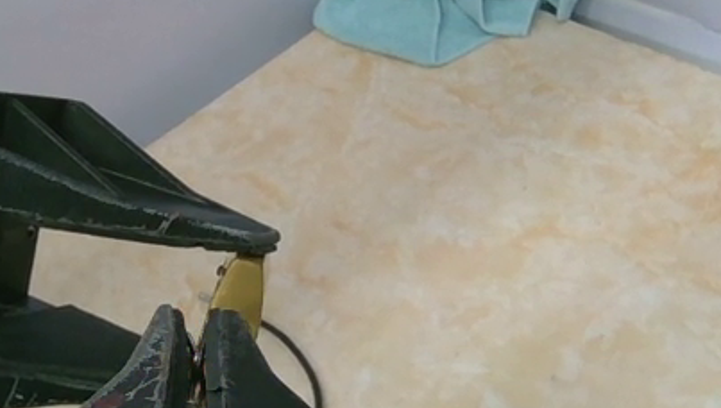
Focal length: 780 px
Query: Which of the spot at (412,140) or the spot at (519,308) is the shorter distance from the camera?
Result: the spot at (519,308)
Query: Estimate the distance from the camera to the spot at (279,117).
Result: 767 millimeters
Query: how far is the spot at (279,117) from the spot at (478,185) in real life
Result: 218 millimeters
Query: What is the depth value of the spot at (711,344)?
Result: 524 millimeters
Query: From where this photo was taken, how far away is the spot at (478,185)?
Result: 656 millimeters
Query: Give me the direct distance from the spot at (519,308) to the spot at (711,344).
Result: 116 millimeters
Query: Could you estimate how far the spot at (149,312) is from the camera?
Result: 626 millimeters
